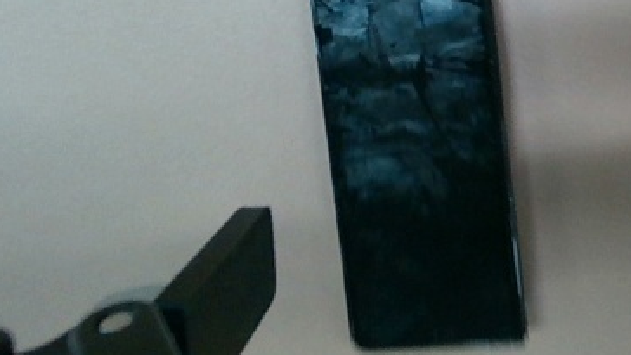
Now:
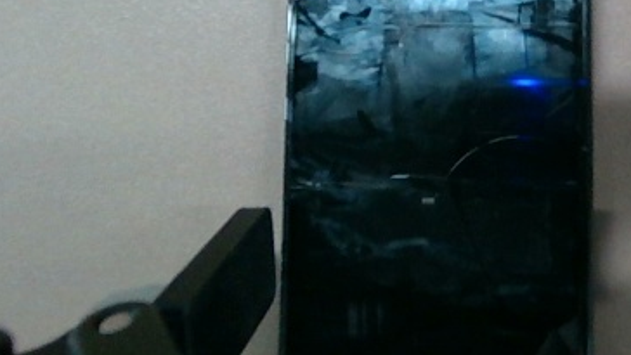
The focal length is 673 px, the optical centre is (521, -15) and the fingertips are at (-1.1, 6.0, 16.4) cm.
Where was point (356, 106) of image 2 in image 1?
[357, 51]
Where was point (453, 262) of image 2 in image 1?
[424, 132]
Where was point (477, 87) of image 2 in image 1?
[425, 32]
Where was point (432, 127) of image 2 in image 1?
[402, 58]
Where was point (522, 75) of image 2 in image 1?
[451, 23]
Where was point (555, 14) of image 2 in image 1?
out of view
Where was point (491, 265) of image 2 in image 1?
[447, 131]
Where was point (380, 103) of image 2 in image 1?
[370, 47]
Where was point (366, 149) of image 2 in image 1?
[367, 75]
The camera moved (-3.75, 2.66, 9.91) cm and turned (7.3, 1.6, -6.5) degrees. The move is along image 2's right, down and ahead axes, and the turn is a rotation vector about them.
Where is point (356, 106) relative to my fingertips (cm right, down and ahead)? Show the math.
In image 1: (357, 51)
Lens distortion: small
Corrected for the turn = (357, 51) rotated by (-7.3, -1.6, 6.5) degrees = (322, 119)
Parallax in x = 322 - 356 = -34 px
Pixels from centre = 322 - 521 = -199 px
Depth = (focal length * move right - pixels from centre * move ahead) / parallax = (673 * (-3.75) - (-199) * 9.91) / (-34) = (-2523.75 - (-1972.09)) / (-34) = -551.66 / (-34) = 16.2 cm
Right of the camera = (x - centre x) * depth / focal length = (356 - 521) * 16.2 / 673 = -4.0 cm
Down from the camera = (y - centre y) * depth / focal length = (106 - (-15)) * 16.2 / 673 = 2.9 cm
From the fingertips = (right, down, depth) - fingertips = (-4.0, 2.9, 16.2) - (-1.1, 6.0, 16.4) = (-2.9, -3.1, -0.2) cm
Would the fingertips close on that exact spot? no
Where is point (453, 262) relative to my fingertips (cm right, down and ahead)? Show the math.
In image 1: (424, 132)
Lens distortion: small
Corrected for the turn = (424, 132) rotated by (-7.3, -1.6, 6.5) degrees = (379, 212)
Parallax in x = 379 - 453 = -74 px
Pixels from centre = 379 - 521 = -142 px
Depth = (focal length * move right - pixels from centre * move ahead) / parallax = (673 * (-3.75) - (-142) * 9.91) / (-74) = (-2523.75 - (-1407.22)) / (-74) = -1116.53 / (-74) = 15.1 cm
Right of the camera = (x - centre x) * depth / focal length = (453 - 521) * 15.1 / 673 = -1.5 cm
Down from the camera = (y - centre y) * depth / focal length = (262 - (-15)) * 15.1 / 673 = 6.2 cm
From the fingertips = (right, down, depth) - fingertips = (-1.5, 6.2, 15.1) - (-1.1, 6.0, 16.4) = (-0.4, 0.2, -1.3) cm
Would the fingertips close on that exact spot? yes
